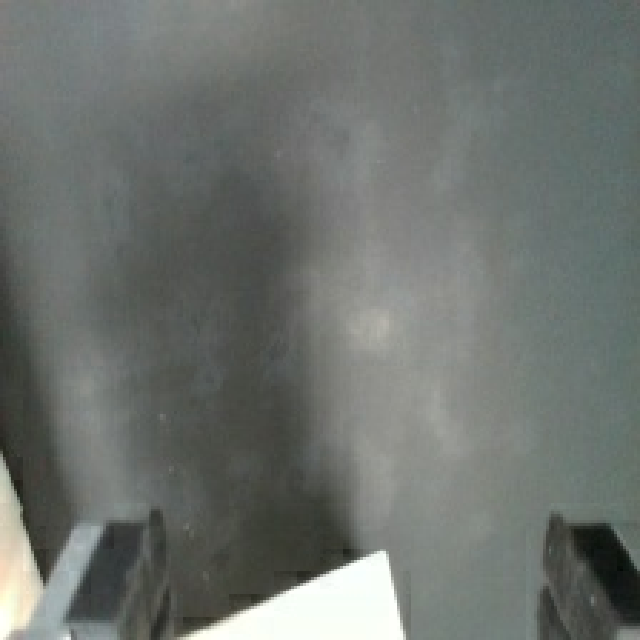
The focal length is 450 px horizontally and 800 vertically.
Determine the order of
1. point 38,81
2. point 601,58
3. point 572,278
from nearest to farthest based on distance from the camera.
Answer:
point 38,81 < point 601,58 < point 572,278

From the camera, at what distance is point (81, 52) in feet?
0.386

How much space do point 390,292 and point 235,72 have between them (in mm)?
63

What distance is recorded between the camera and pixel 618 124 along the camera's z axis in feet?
0.489

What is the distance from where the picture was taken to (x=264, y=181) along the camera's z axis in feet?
0.442

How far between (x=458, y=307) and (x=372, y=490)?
51 mm

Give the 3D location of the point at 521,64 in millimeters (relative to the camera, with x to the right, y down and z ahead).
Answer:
(60, -43, 138)

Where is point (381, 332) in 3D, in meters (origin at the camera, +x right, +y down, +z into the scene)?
(0.020, 0.003, 0.156)

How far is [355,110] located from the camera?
13.3cm

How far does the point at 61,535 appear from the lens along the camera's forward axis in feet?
0.514

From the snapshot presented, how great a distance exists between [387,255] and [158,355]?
76 millimetres

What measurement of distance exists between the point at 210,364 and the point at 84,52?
62mm

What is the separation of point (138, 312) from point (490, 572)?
0.156 metres

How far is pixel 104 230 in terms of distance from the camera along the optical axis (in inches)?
5.15

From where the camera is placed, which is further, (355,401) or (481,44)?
(355,401)

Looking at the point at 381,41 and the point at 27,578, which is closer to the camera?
the point at 381,41

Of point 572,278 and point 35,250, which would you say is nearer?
point 35,250

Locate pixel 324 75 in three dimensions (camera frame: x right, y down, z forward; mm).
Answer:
(0, -39, 129)

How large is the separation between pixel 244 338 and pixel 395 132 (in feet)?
0.199

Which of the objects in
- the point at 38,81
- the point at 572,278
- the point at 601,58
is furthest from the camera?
the point at 572,278

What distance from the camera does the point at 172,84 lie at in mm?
123

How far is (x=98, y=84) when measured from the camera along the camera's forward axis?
4.73 inches

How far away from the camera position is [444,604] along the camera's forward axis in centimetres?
19.9
